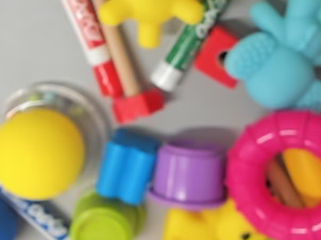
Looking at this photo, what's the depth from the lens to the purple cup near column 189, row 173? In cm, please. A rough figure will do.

37 cm.

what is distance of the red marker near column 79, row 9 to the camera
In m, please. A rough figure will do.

0.37 m.

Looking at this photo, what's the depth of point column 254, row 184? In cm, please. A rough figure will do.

36 cm.

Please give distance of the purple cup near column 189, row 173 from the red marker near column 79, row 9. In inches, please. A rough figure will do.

5 in.

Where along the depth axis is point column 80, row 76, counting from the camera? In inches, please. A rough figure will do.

16 in.

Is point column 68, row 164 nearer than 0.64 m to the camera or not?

Yes.

